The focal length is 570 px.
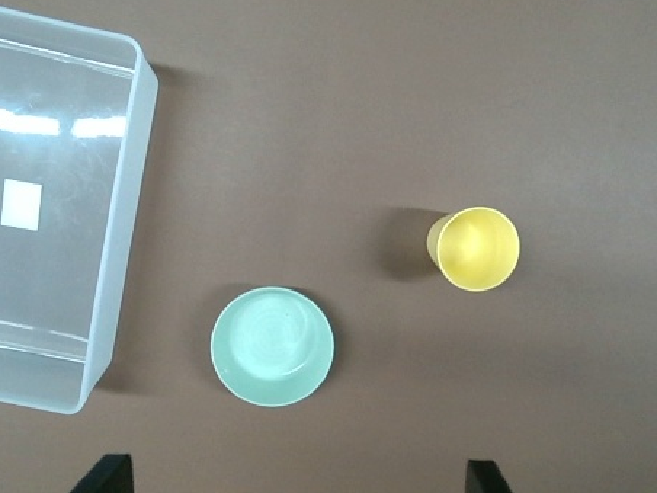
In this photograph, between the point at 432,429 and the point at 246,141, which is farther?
the point at 432,429

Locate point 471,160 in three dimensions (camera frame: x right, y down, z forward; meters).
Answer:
(0.148, -0.088, 0.584)

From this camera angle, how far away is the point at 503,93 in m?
0.579

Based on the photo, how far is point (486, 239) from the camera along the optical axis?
22.53 inches

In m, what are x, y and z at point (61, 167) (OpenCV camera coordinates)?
(-0.262, -0.077, 0.560)

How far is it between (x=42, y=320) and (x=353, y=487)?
1.232 feet

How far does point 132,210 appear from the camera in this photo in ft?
1.809

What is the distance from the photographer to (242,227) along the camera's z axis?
0.577m

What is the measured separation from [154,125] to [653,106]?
0.511m

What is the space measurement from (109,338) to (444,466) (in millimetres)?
382

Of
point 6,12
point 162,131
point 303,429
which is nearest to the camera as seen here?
point 6,12

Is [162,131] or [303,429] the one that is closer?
[162,131]

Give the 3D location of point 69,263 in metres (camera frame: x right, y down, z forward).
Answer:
(-0.262, 0.018, 0.570)

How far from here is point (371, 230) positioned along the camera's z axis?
585 millimetres

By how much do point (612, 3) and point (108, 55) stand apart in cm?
49.8

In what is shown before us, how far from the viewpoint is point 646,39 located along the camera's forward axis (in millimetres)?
581

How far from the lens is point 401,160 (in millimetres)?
580

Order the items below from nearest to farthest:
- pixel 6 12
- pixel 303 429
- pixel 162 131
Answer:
1. pixel 6 12
2. pixel 162 131
3. pixel 303 429

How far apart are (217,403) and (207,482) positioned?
0.298 feet

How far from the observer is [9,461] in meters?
0.586

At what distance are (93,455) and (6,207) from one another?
272 mm

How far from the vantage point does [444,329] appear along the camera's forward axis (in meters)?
0.599
